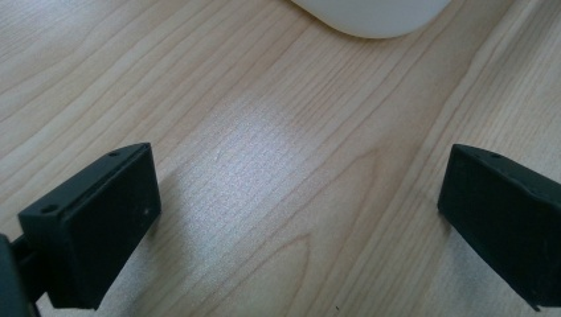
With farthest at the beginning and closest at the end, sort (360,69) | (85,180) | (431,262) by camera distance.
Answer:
(360,69) → (431,262) → (85,180)

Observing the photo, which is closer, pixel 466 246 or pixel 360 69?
pixel 466 246

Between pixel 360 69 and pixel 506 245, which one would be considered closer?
pixel 506 245

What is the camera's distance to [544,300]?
64mm

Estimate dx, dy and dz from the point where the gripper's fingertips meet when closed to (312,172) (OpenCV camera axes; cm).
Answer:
(0.5, 0.4, 2.3)

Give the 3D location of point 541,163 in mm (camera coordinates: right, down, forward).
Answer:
(127, 2, 138)

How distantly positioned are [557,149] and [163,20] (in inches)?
8.37

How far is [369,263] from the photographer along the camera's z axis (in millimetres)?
123

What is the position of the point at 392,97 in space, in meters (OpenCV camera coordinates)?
(0.058, -0.032, 0.148)

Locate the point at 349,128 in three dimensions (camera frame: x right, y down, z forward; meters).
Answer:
(0.034, -0.015, 0.142)

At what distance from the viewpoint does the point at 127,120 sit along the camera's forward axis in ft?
0.449

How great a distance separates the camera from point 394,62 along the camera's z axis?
154 millimetres

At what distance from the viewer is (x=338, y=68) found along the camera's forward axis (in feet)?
0.498

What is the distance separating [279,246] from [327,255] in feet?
0.069

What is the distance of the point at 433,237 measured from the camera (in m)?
0.127

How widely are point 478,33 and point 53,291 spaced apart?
0.215 metres

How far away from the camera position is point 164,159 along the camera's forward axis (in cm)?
13.3

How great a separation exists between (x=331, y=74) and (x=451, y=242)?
0.097 m

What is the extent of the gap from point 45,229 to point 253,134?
0.093 meters

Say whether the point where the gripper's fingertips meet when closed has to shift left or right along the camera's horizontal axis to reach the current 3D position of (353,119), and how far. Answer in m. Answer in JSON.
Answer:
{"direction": "right", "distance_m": 0.027}

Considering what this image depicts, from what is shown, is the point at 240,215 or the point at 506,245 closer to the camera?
the point at 506,245

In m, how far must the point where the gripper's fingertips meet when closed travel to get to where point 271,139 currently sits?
0.032

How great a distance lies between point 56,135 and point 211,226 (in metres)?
0.085

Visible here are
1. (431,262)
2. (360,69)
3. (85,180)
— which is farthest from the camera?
(360,69)

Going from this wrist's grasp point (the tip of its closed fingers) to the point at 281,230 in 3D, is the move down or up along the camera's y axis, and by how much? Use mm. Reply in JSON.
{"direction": "down", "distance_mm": 30}

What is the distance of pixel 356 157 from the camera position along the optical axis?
0.137m

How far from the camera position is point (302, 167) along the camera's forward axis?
0.135m
